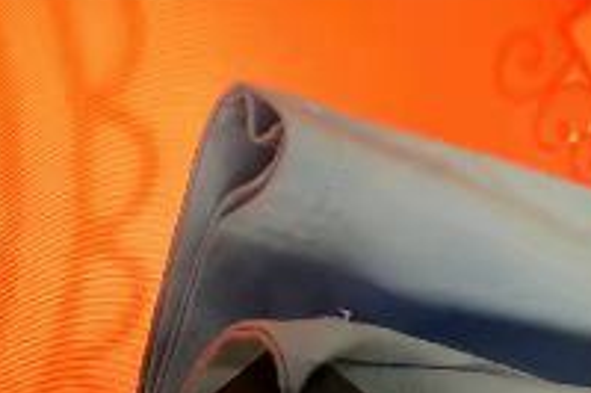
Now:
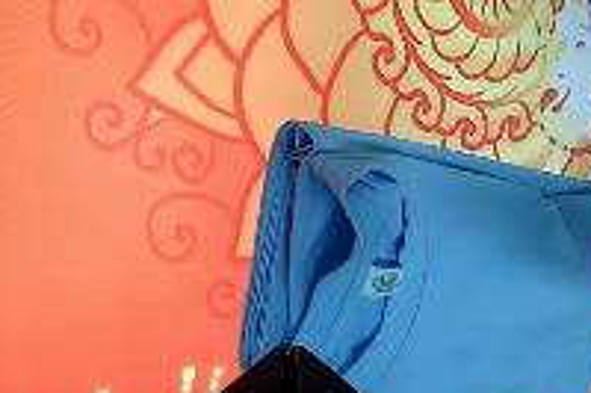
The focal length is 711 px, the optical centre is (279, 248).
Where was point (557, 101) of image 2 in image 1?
out of view
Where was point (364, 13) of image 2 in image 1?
out of view
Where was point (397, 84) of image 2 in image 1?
out of view
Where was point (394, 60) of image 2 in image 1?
out of view
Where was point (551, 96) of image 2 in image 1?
out of view
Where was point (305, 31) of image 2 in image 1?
out of view
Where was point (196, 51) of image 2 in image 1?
out of view
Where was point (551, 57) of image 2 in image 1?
out of view
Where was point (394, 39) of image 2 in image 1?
out of view
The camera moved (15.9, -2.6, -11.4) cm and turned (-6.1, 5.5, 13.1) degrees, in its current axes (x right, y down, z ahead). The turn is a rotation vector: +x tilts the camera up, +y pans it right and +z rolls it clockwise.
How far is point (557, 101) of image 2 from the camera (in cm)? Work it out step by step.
In image 1: out of view, so can't triangulate
Depth by eye ≈ 56.7 cm
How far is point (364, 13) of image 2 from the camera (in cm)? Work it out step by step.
In image 1: out of view, so can't triangulate
Depth by eye ≈ 45.8 cm
